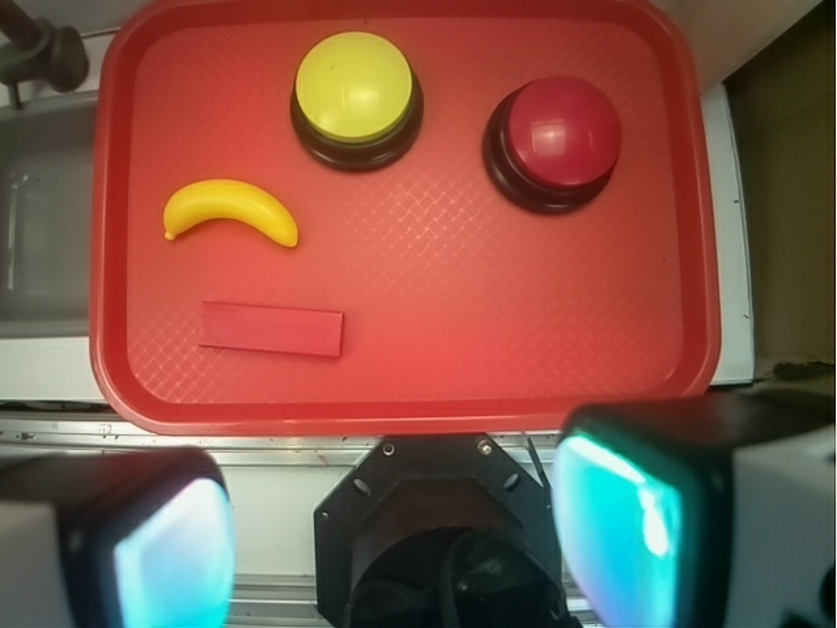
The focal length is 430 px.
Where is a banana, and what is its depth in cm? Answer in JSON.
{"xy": [230, 208], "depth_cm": 26.4}
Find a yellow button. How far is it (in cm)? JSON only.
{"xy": [356, 88], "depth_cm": 24.3}
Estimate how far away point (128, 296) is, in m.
0.275
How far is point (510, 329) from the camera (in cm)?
27.5
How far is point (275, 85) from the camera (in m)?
0.282
